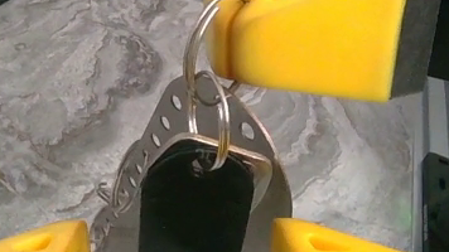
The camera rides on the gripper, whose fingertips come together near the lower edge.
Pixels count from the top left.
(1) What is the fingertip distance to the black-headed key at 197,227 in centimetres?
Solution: 0.6 centimetres.
